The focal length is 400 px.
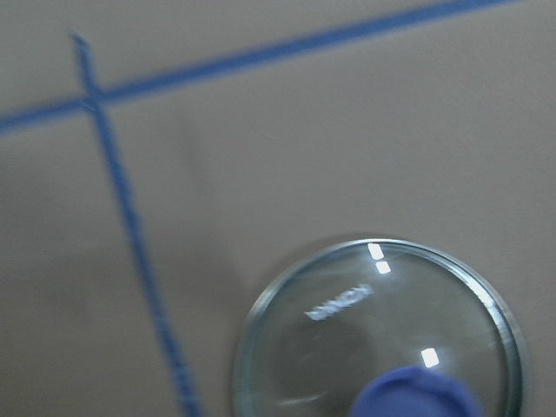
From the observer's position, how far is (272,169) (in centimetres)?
24.4

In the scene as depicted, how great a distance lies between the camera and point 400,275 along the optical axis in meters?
0.251

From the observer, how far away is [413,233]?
0.251m

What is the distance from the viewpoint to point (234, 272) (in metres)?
0.244

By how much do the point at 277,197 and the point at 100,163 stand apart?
10.9 cm

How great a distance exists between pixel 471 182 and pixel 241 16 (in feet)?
0.569

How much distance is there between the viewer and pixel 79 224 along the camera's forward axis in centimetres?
24.1

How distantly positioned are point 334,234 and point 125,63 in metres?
0.162

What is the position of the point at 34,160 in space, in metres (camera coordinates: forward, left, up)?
(0.239, 0.145, 0.030)

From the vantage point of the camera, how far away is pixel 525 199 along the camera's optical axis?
0.822ft

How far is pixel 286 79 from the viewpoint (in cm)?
24.5

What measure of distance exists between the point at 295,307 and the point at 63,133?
0.574 ft

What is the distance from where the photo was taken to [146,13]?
0.240 meters

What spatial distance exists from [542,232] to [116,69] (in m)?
0.278

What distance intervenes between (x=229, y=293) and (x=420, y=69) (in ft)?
0.589

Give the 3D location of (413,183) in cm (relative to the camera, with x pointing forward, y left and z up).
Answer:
(24.7, -8.3, 1.6)

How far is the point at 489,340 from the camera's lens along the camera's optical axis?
25.2 centimetres

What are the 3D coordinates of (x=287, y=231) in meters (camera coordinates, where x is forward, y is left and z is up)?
(0.244, -0.005, -0.013)
